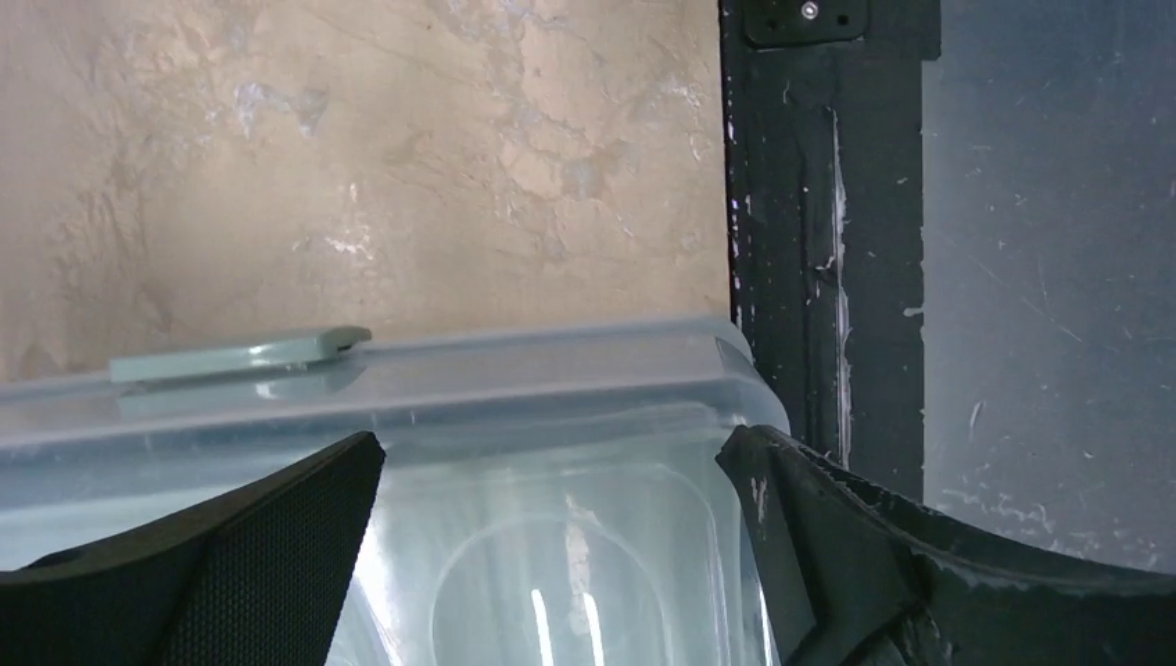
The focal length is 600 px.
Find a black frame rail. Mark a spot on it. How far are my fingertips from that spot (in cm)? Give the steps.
Where the fingertips would meet: pixel (564, 436), depth: about 14.8 cm
Black frame rail: pixel (820, 250), depth: about 35.5 cm
Ahead = object depth - fingertip depth = 35.5 - 14.8 = 20.7 cm
Right of the fingertips: about 14.1 cm
Down from the fingertips: about -7.7 cm
Distance = sqrt(ahead^2 + right^2 + down^2) = sqrt(20.7^2 + 14.1^2 + (-7.7)^2) = 26.2 cm
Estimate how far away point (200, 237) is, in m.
0.362
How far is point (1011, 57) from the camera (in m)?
0.340
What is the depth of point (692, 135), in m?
0.353
